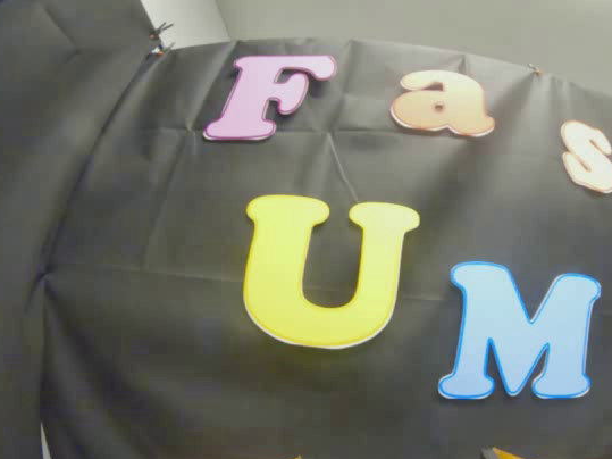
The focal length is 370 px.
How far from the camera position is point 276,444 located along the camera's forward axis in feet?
1.977

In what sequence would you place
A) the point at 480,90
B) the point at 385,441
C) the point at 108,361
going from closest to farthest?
the point at 385,441 < the point at 108,361 < the point at 480,90

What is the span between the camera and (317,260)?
727 millimetres

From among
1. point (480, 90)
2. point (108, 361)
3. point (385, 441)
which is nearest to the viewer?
point (385, 441)

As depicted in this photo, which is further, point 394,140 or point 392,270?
point 394,140

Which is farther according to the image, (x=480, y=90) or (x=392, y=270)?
(x=480, y=90)

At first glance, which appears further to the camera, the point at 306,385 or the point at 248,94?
the point at 248,94

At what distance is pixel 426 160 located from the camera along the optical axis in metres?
0.773

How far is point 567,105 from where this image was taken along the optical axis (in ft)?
2.591

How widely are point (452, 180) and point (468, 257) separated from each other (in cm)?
20.2

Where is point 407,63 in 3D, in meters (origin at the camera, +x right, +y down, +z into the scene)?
(0.245, -0.543, 0.898)

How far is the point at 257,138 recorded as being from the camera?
0.855m

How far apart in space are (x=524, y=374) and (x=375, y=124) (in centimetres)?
71.5

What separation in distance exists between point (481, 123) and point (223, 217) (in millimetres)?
657

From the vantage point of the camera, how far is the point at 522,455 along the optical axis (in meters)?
0.508

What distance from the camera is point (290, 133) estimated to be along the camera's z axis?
85.1 centimetres

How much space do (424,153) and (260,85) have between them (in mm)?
485

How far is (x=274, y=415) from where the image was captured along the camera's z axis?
24.44 inches

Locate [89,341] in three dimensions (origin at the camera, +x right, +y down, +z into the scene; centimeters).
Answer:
(-52.3, 25.2, 70.4)

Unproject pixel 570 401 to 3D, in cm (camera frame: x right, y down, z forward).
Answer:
(54.7, 39.4, 52.8)

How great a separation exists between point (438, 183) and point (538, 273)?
31.2cm

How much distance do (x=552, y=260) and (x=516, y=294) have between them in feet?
0.438

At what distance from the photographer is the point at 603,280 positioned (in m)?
0.615
